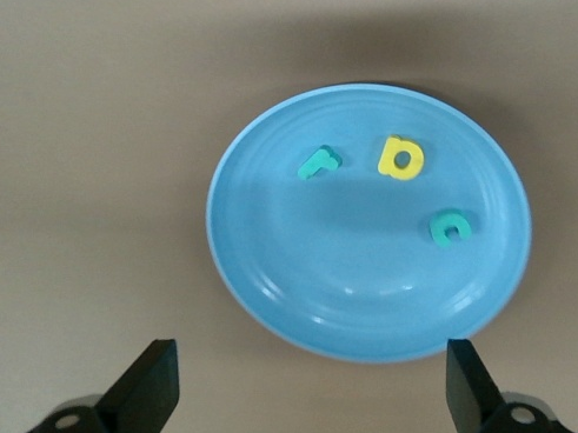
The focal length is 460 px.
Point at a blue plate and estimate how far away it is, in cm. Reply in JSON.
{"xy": [330, 257], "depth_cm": 30.7}
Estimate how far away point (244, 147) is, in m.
0.269
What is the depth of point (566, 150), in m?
0.267
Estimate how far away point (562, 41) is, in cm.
24.3
